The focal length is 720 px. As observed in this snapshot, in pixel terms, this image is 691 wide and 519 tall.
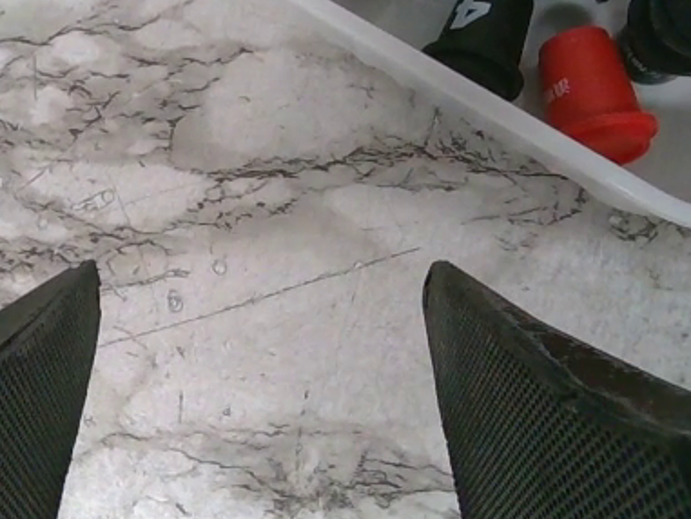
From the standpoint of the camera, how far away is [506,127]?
0.205 meters

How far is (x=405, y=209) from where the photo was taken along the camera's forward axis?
0.888ft

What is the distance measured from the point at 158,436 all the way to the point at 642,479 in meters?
0.231

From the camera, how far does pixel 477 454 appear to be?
0.117 meters

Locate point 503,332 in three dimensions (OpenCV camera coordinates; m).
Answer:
(0.022, 0.010, 0.107)

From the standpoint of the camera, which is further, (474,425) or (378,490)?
(378,490)

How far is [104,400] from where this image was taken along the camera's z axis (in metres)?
0.273

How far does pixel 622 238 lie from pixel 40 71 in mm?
236

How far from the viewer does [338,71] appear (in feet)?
0.897

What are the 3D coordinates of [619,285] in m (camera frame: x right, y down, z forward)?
(0.097, 0.009, 0.266)

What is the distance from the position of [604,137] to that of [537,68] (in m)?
0.039

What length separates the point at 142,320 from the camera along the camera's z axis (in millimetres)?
273

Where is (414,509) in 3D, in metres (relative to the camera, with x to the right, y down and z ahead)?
(0.024, 0.089, 0.267)

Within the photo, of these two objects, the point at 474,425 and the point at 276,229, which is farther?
the point at 276,229

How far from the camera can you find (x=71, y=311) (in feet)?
0.401

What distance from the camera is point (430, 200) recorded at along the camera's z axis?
0.270 meters

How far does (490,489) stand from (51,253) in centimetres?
21.8

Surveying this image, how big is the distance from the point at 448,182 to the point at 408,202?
17 millimetres

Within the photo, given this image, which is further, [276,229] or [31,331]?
[276,229]

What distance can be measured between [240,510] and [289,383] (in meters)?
0.050

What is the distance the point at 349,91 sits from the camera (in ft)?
0.895
